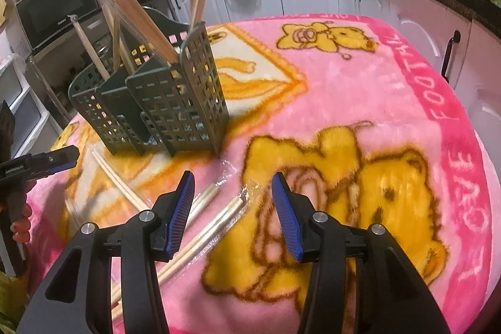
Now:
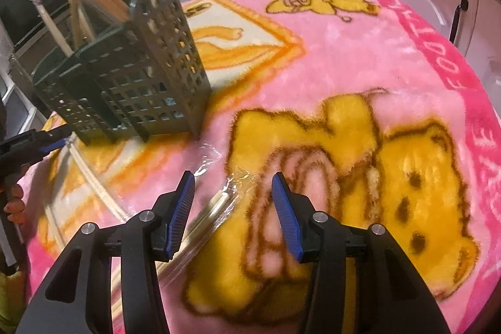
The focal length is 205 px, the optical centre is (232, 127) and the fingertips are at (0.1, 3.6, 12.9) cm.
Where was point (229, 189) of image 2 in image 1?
[243, 196]
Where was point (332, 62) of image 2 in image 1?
[329, 98]
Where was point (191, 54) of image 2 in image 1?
[216, 88]
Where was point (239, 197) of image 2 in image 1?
[250, 201]
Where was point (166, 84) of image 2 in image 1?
[199, 113]
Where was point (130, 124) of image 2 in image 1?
[160, 141]
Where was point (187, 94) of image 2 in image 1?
[213, 121]
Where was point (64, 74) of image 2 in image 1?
[107, 92]
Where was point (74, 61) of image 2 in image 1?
[120, 84]
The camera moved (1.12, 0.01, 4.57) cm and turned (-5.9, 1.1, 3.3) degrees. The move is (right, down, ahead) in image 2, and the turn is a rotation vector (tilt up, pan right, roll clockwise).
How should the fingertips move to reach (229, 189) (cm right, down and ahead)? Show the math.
Same point in image 1: (243, 196)
Lens distortion: small
With the camera's turn undone = (243, 196) rotated by (5.9, -1.1, -3.3) degrees = (242, 173)
Shift in y = 173 - 189 = -16 px
Pixels from centre = 173 - 127 = 46 px
Depth = (focal length · move down - pixels from centre · move ahead) / shift = (205 · 0.01 - 46 · 4.57) / (-16) = (2.05 - 210.22) / (-16) = -208.17 / (-16) = 13.0 cm
Right of the camera ≈ -0.2 cm
Down from the camera ≈ 4.1 cm
From the fingertips = (right, down, depth) - fingertips = (-0.2, 4.1, 13.0) - (0.1, 3.6, 12.9) = (-0.3, 0.5, 0.1) cm
Between the fingers? yes
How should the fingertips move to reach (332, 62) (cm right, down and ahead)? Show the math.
Same point in image 1: (329, 98)
Lens distortion: too large to triangulate
Estimated depth ≈ 18.9 cm
Right of the camera ≈ 10.4 cm
Down from the camera ≈ -6.8 cm
From the fingertips = (right, down, depth) - fingertips = (10.4, -6.8, 18.9) - (0.1, 3.6, 12.9) = (10.3, -10.4, 6.0) cm
Between the fingers? no
